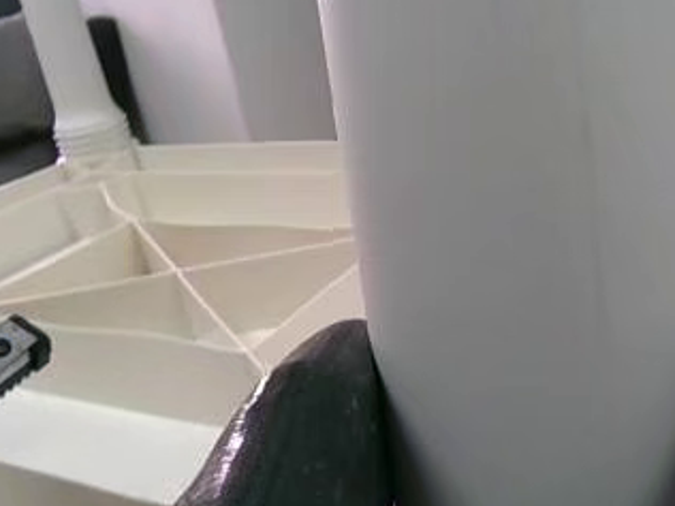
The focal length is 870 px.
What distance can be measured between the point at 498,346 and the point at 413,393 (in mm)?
10

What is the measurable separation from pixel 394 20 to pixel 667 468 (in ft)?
0.149

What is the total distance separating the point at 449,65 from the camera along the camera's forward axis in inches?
2.74

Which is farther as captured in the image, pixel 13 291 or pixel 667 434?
pixel 13 291

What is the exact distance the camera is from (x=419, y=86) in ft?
0.235

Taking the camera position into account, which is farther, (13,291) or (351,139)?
(13,291)

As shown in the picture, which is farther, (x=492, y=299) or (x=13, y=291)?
(x=13, y=291)

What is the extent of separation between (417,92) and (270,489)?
0.034 m

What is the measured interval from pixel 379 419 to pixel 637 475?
0.078 feet

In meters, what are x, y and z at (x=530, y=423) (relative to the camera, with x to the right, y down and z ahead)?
(0.016, 0.015, 0.071)

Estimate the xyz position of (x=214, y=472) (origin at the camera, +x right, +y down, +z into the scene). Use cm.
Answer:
(-0.9, 1.7, 6.9)

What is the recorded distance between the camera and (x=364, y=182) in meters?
0.079

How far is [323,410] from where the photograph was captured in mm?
74

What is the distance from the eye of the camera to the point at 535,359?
70mm

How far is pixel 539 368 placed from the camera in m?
0.070

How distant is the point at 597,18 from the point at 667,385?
31 millimetres

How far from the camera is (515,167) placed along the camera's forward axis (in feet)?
0.226

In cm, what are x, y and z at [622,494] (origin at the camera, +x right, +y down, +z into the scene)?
(2.5, 2.1, 7.1)

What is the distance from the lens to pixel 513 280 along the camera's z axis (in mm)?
70

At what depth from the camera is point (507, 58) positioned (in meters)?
0.068
